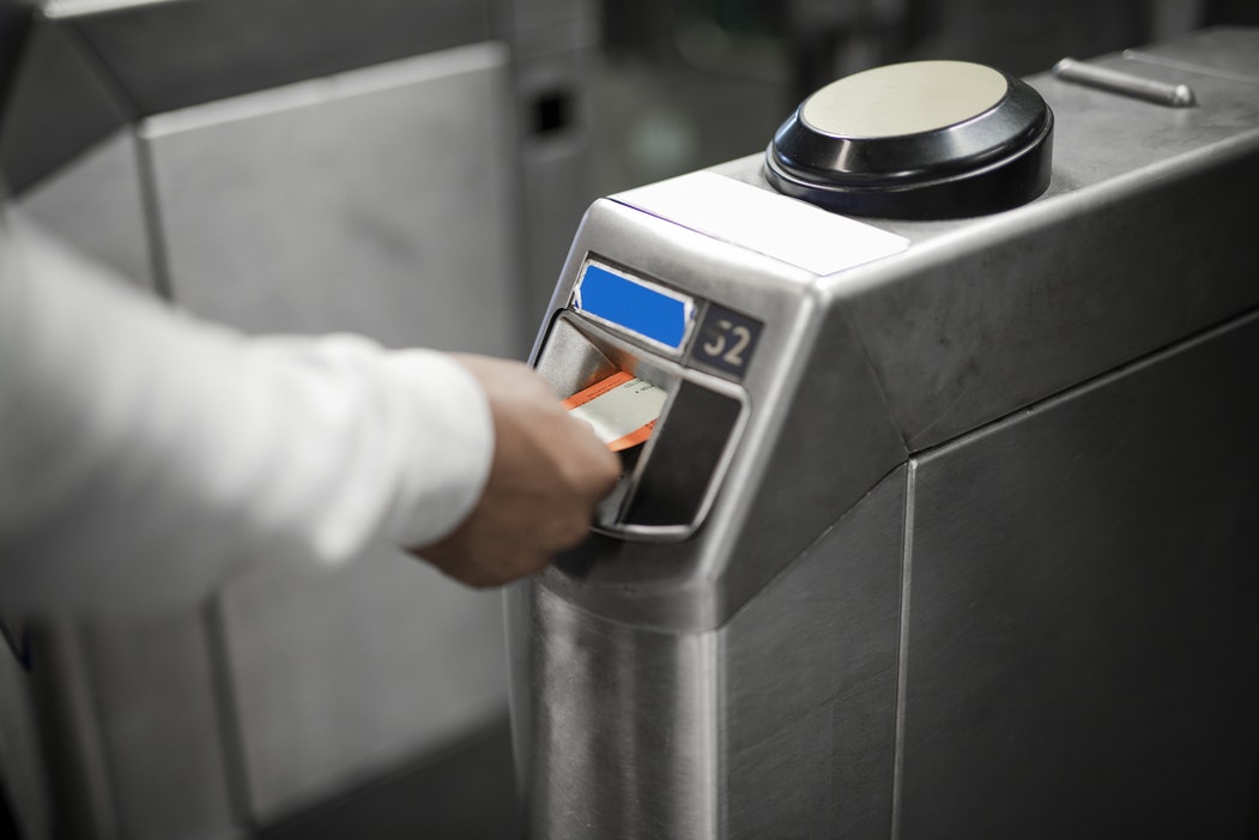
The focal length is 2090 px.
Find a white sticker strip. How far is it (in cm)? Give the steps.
Pixel: (766, 222)
Edges: (612, 197), (907, 247)
Apparent span = √((907 - 612)² + (247 - 197)²) = 299 px
Real span ≈ 15.5 cm
Distance = focal length · real span / apparent span = 2090 · 15.5 / 299 = 108.3 cm
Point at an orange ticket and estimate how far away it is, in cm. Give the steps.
Pixel: (619, 410)
Edges: (564, 406), (663, 410)
Apparent span = √((663 - 564)² + (410 - 406)²) = 99 px
Real span ≈ 5.1 cm
Distance = focal length · real span / apparent span = 2090 · 5.1 / 99 = 107.7 cm
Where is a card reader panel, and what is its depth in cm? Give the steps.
Pixel: (682, 425)
Edges: (588, 263), (696, 526)
Apparent span = √((696 - 588)² + (526 - 263)²) = 284 px
Real span ≈ 14.4 cm
Distance = focal length · real span / apparent span = 2090 · 14.4 / 284 = 106.0 cm
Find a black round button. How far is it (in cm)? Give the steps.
Pixel: (916, 143)
Edges: (766, 152), (1053, 134)
Apparent span = √((1053 - 766)² + (152 - 134)²) = 288 px
Real span ≈ 15.0 cm
Distance = focal length · real span / apparent span = 2090 · 15.0 / 288 = 108.9 cm
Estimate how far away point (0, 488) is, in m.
0.905
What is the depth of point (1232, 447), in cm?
121.6
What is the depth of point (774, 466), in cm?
101.2
